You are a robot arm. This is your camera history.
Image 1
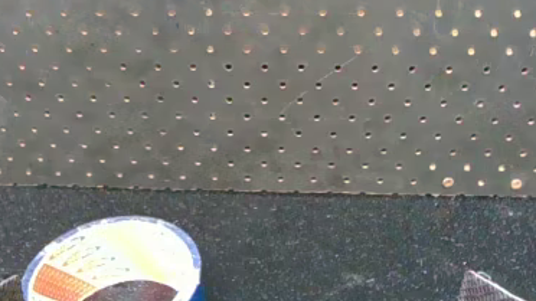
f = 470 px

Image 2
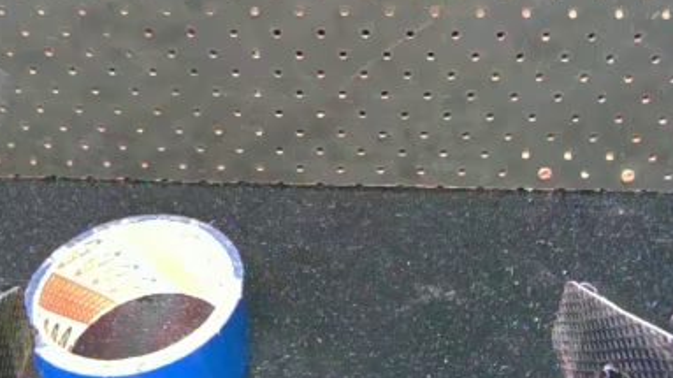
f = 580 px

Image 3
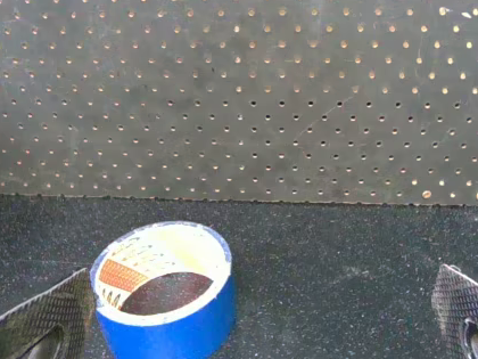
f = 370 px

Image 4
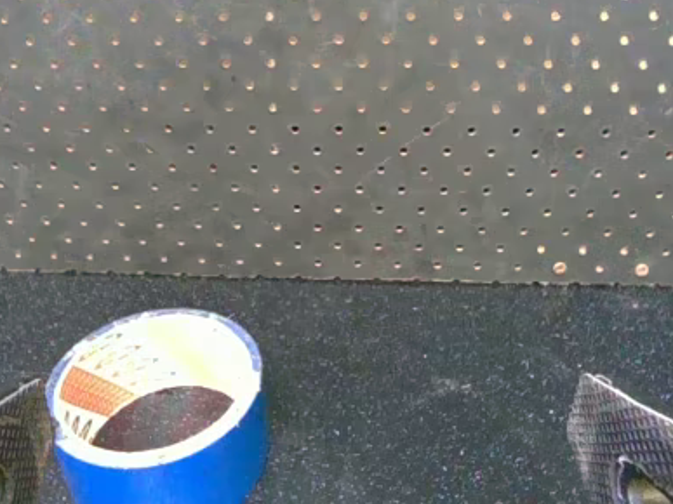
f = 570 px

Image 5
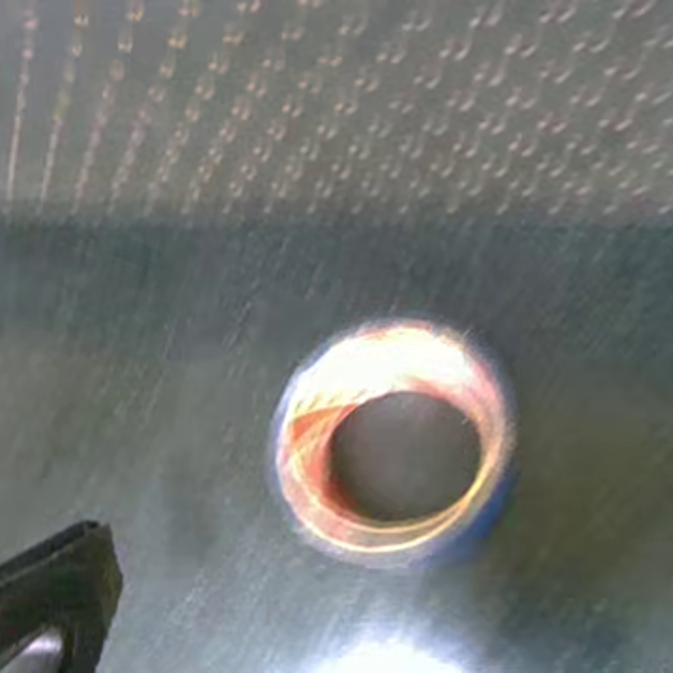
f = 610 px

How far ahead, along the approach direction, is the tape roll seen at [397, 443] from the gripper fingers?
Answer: roughly 15.6cm
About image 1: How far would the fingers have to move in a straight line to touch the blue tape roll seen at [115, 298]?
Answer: roughly 21.8cm
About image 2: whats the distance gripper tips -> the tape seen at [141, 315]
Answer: roughly 21.8cm
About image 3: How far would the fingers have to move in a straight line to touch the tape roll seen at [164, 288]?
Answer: roughly 21.7cm
